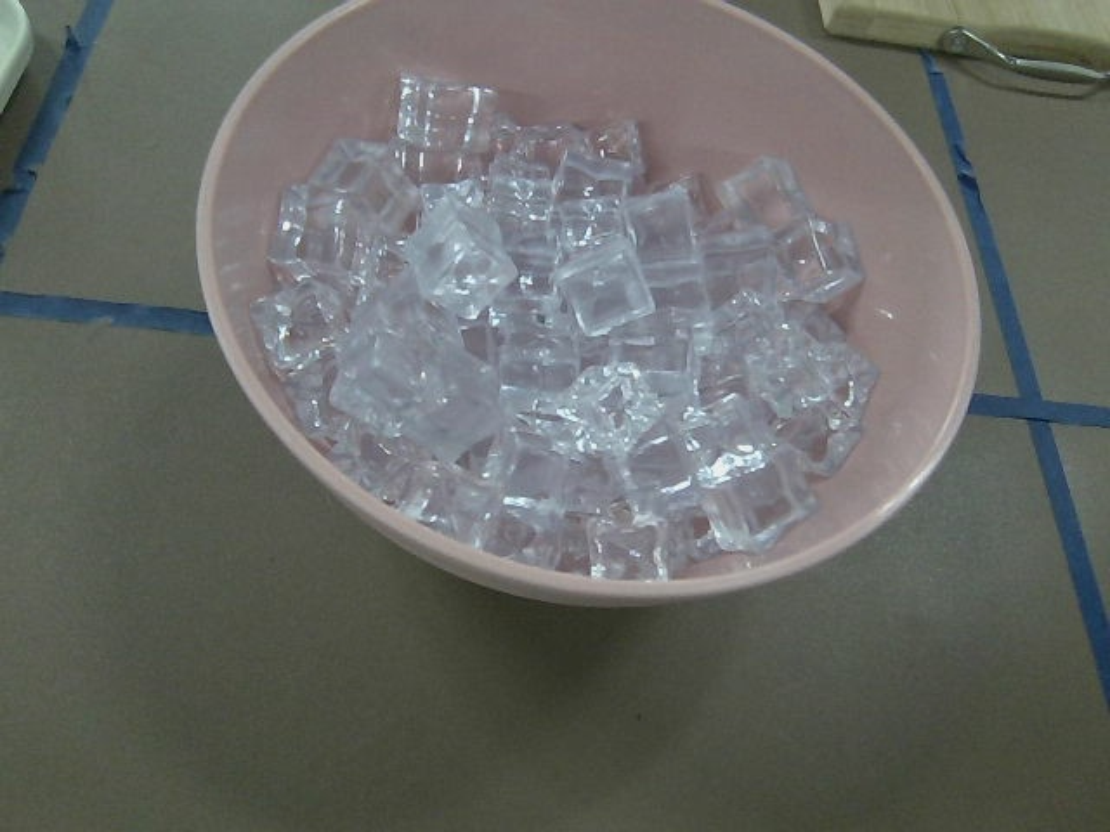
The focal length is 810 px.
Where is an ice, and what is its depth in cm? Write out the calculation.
Location: (607, 293)
Edge pixels: (588, 252), (620, 323)
Apparent size = sqrt((620 - 588)^2 + (323 - 252)^2) = 78 px
Actual size: about 2.4 cm
Distance from the camera = focal length * actual size / apparent size = 810 * 2.4 / 78 = 24.9 cm
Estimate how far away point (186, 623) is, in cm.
24.1
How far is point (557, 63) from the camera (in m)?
0.275
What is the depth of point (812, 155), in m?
0.270
